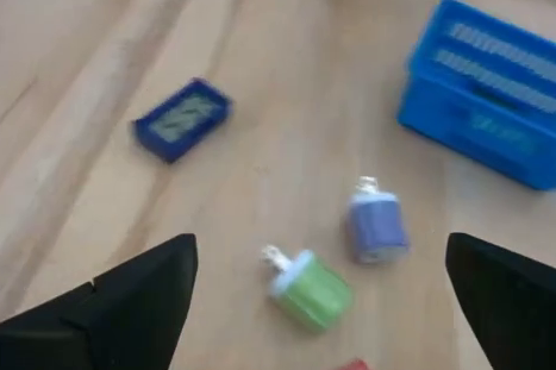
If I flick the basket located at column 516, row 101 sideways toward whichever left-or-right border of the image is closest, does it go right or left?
right
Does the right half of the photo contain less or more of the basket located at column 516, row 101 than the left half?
more
